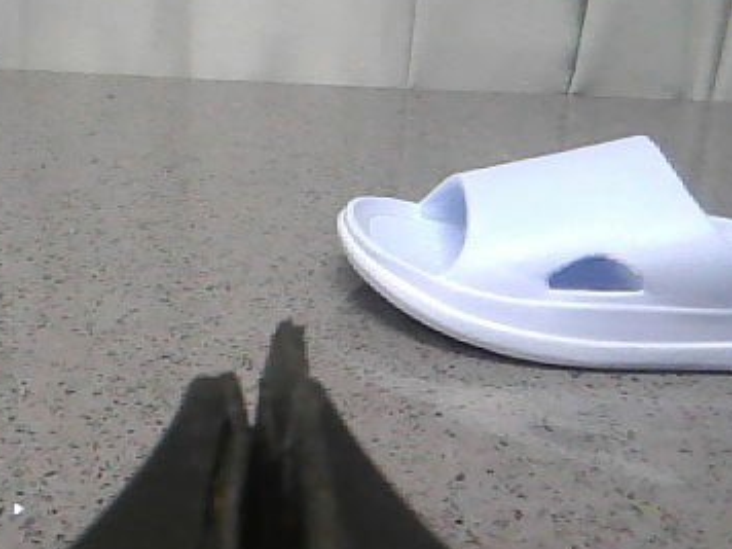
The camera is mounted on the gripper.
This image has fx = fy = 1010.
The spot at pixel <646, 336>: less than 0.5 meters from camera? yep
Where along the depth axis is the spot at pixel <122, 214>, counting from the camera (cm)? 46.4 centimeters
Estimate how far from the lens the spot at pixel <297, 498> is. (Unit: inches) 3.7 inches
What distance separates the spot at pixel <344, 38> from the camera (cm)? 72.7 centimeters
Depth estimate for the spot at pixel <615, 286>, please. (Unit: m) 0.356 meters
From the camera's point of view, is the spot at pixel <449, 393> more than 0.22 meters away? yep
